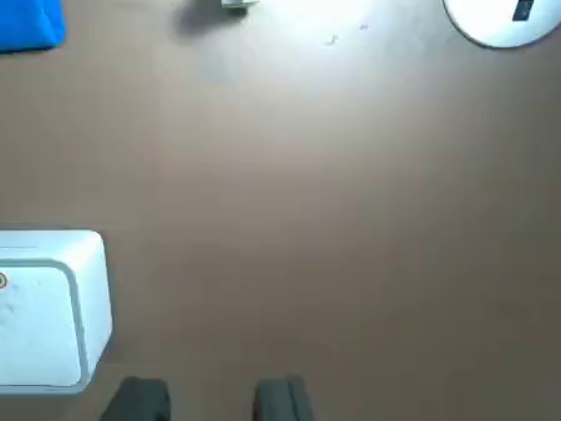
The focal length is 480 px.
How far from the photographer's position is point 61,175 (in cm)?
52.6

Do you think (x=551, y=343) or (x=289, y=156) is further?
(x=551, y=343)

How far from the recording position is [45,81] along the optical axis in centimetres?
50.2

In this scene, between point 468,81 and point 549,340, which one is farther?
point 549,340

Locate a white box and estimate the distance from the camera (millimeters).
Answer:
(8, 326), 436 millimeters

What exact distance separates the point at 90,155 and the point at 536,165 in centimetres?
49.7

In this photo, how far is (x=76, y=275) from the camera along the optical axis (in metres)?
0.443

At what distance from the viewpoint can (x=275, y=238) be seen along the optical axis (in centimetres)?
56.2

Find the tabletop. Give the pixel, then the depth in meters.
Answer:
[377,254], 0.575 meters

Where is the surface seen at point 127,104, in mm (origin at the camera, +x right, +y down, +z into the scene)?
(-164, -114, 513)

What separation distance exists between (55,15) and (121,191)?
18.7cm

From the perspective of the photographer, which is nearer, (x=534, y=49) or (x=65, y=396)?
(x=534, y=49)

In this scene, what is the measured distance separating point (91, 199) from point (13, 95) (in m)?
0.136

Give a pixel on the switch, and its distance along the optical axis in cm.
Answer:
[521,9], 50.1 cm

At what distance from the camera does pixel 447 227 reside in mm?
573

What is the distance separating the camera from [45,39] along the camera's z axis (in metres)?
0.473

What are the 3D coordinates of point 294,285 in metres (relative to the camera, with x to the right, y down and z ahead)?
(0.016, 0.091, 0.577)

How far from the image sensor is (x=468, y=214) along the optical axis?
570mm

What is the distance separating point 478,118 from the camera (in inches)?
21.45

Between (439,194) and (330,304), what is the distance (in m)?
0.179
